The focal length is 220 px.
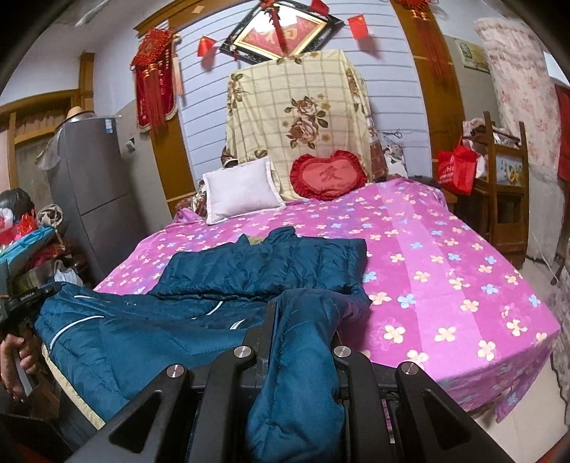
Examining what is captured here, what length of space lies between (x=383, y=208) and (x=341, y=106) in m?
0.746

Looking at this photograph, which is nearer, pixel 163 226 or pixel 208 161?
pixel 208 161

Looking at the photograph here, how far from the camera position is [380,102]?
110.3 centimetres

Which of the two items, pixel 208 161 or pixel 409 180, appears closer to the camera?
pixel 409 180

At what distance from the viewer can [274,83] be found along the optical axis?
1.062 m

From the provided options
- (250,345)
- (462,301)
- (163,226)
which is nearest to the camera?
(250,345)

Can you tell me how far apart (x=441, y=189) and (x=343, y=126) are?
741 mm

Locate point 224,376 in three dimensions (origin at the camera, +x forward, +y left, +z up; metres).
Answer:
(0.065, 0.022, -0.043)

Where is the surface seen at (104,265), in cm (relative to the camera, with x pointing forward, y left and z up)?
(119.4, 134.1, -10.1)

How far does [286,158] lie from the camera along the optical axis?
1299mm

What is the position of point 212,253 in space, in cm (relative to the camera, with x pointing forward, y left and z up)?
(52.8, 18.6, -0.4)

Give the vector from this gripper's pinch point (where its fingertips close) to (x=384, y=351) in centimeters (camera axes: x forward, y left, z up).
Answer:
(14.9, -14.4, -11.2)

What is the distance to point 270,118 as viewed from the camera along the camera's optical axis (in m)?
1.180

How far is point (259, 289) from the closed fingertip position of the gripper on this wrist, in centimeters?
26.4

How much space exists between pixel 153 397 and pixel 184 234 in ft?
3.545

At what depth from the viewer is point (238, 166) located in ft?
4.036

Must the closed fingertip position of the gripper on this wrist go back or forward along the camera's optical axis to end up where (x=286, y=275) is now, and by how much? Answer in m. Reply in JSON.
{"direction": "forward", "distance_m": 0.274}

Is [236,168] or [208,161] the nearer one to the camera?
[236,168]

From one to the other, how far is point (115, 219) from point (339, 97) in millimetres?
1791

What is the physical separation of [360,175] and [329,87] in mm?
592

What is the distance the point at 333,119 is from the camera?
1.140 m

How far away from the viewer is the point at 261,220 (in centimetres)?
96.9

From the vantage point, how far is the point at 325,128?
1.182m

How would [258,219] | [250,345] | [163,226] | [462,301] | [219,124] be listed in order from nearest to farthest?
[250,345] → [462,301] → [258,219] → [219,124] → [163,226]

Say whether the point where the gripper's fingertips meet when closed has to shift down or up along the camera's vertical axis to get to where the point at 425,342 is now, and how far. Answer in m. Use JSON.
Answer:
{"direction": "down", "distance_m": 0.101}

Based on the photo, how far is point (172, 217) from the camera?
68.87 inches

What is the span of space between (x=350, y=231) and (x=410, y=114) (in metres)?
1.144
